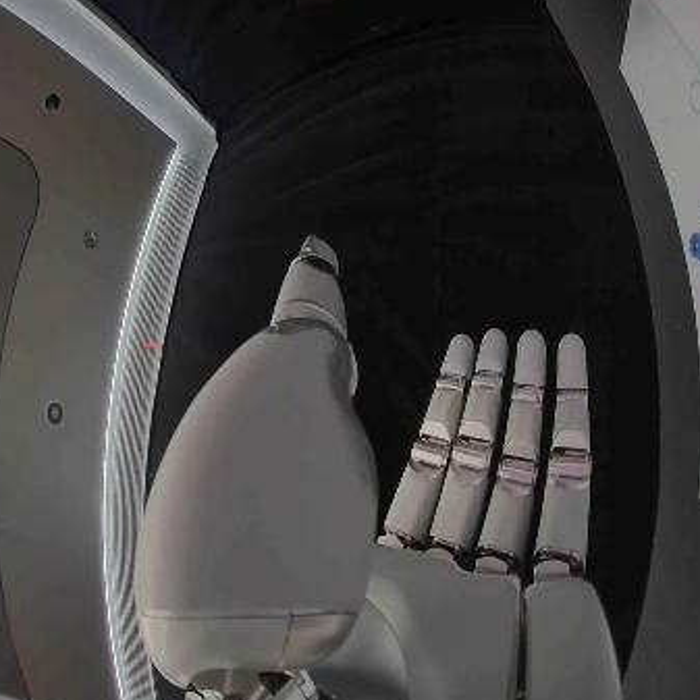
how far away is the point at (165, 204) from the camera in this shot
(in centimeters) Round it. 102
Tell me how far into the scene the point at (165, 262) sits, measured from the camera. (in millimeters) 1024
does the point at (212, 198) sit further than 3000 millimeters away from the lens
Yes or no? no
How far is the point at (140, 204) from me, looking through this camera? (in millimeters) 950
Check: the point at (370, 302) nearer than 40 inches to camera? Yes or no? yes
